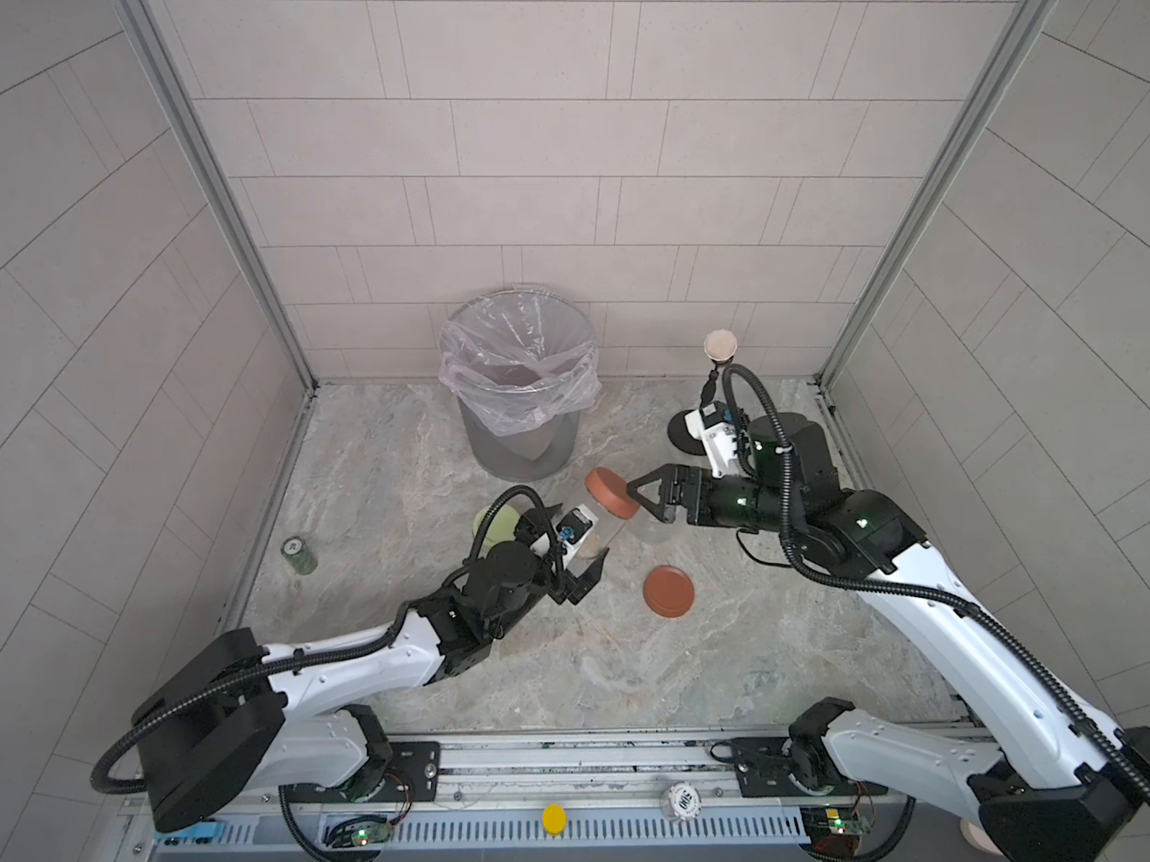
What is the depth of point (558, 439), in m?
1.092
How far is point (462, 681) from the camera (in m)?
0.822
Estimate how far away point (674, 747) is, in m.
0.774
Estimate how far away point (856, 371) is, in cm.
118.5
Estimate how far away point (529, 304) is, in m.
0.988
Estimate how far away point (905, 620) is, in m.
0.464
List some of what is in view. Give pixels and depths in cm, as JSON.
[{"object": "metal mesh waste bin", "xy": [490, 450], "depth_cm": 107.3}]
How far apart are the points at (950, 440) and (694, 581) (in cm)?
48.6
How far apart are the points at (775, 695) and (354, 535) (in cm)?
73.4
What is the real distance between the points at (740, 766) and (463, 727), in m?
0.386
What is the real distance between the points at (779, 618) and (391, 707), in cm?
61.9
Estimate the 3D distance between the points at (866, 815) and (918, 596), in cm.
46.6
